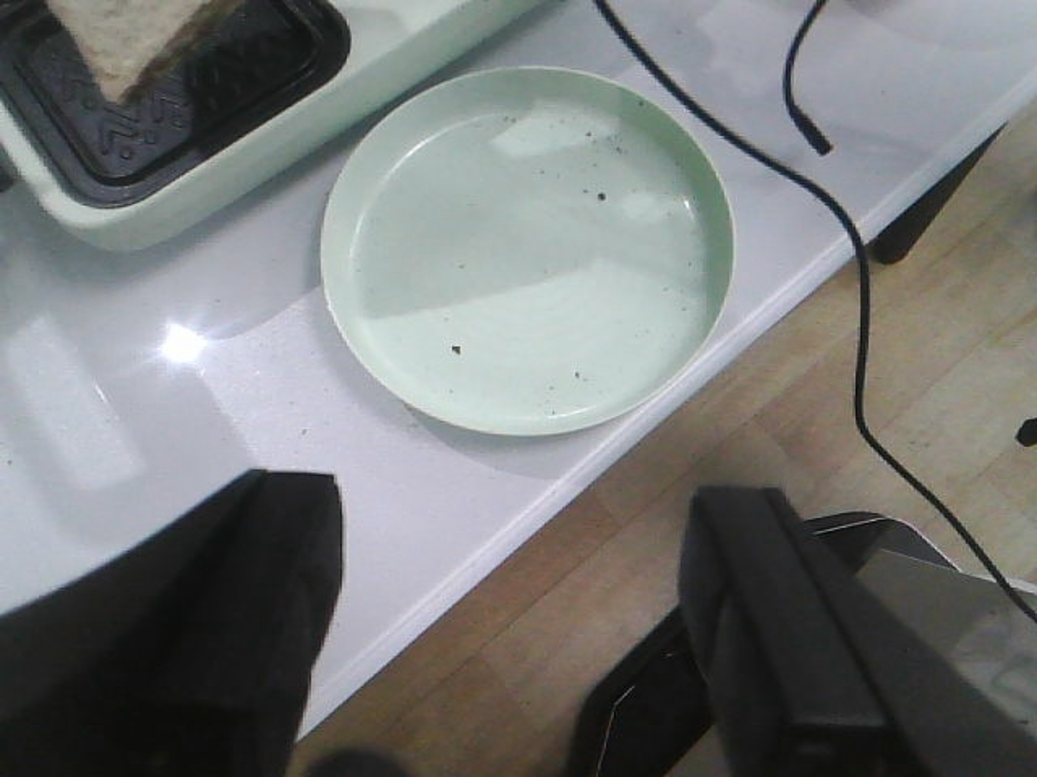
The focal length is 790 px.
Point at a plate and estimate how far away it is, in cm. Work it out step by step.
Position in the image: (527, 242)
Edges: (321, 251), (733, 251)
Size in pixels = 733 - 321 = 412 px
True size ~ 18.4 cm
Depth = focal length * true size / size in pixels = 790 * 18.4 / 412 = 35.3 cm
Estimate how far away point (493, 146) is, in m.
0.392
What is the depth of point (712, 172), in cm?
36.3
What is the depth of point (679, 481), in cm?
111.4
